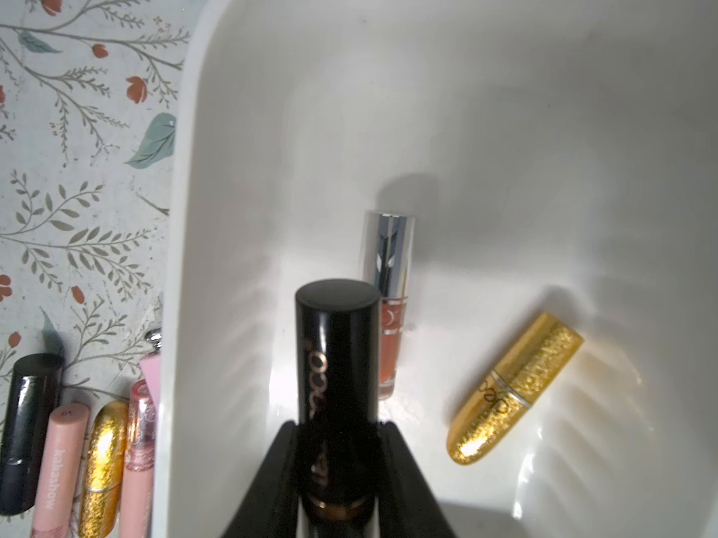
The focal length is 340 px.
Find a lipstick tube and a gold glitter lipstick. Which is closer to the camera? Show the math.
Lipstick tube: at (69, 417), depth ≈ 18.0 cm
Gold glitter lipstick: at (536, 357), depth ≈ 14.1 cm
Compare the depths: 14.1 < 18.0
Answer: gold glitter lipstick
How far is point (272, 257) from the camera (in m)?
0.15
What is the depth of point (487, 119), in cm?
14.1
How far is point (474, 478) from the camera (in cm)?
16.6
